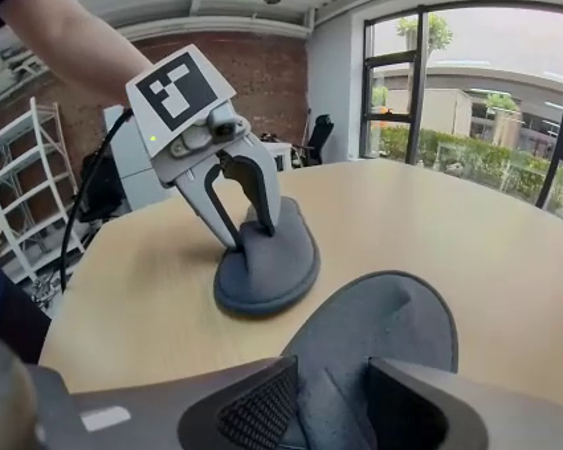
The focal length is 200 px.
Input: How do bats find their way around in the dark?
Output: Many bats use echolocation, making high-pitched calls and listening for the echoes.
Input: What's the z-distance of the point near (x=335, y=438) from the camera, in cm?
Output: Roughly 5.9 centimeters.
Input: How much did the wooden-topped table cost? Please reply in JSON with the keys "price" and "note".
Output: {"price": null, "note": "The photo doesn't show what the table cost."}
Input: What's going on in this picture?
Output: A hand-held gripper with a black-and-white marker pinches a dark grey slipper on a light wooden table, while another gripper in the foreground holds a similar one.
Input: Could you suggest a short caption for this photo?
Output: Grippers handling dark slippers on a table
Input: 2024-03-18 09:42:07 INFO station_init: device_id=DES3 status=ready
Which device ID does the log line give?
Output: DES3
